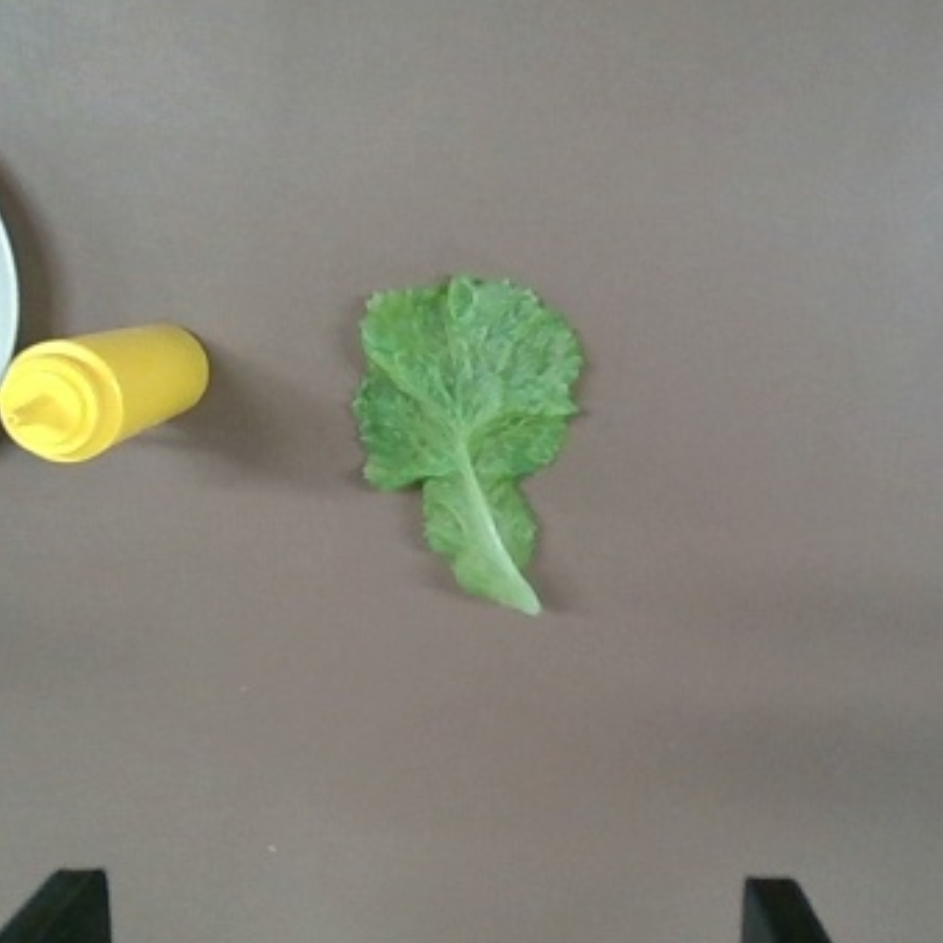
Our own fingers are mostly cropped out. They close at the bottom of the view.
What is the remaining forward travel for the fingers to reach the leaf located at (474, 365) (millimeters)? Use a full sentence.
Measured along the approach axis, the fingertips are short of the leaf located at (474, 365) by 386 mm.
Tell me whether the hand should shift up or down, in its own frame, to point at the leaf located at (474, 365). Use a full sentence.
In the tool frame, the vertical direction toward the leaf located at (474, 365) is up.
